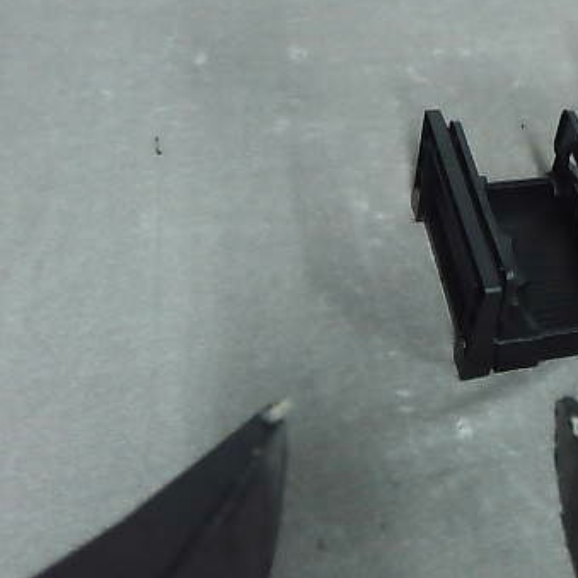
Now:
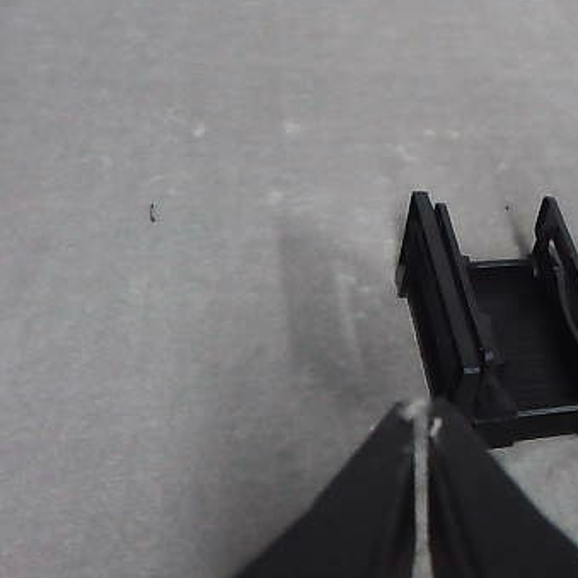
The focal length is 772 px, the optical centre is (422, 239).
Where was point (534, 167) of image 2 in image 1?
[550, 83]
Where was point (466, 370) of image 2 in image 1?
[487, 290]
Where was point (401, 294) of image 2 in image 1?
[417, 218]
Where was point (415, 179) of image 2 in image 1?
[427, 100]
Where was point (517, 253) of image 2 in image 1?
[535, 172]
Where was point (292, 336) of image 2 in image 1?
[307, 265]
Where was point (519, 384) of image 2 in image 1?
[541, 304]
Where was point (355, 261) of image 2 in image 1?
[368, 188]
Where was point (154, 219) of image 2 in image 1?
[160, 151]
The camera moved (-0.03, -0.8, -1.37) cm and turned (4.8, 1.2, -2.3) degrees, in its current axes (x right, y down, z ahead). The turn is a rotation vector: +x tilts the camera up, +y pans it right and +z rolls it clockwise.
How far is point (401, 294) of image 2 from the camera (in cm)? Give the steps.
In image 1: (417, 218)
Lens distortion: small
Corrected for the turn = (417, 218) rotated by (-4.8, -1.2, 2.3) degrees = (400, 282)
Parallax in y = 282 − 294 = -12 px
Pixels from centre = 282 − 239 = 43 px
Depth = (focal length × move down − pixels from centre × move ahead) ÷ parallax = (772 × (-0.8) − 43 × (-1.37)) ÷ (-12) = (-617.6 − (-58.91)) ÷ (-12) = -558.69 ÷ (-12) = 46.6 cm
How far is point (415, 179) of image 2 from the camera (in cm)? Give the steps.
In image 1: (427, 100)
Lens distortion: small
Corrected for the turn = (427, 100) rotated by (-4.8, -1.2, 2.3) degrees = (415, 166)
Parallax in y = 166 − 179 = -13 px
Pixels from centre = 166 − 239 = -73 px
Depth = (focal length × move down − pixels from centre × move ahead) ÷ parallax = (772 × (-0.8) − (-73) × (-1.37)) ÷ (-13) = (-617.6 − 100.01) ÷ (-13) = -717.61 ÷ (-13) = 55.2 cm
